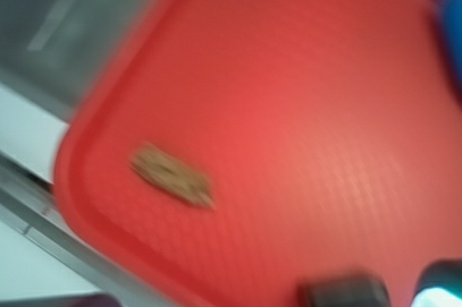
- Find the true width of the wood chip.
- 0.8 inches
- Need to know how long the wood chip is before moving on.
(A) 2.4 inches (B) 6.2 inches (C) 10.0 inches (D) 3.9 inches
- (A) 2.4 inches
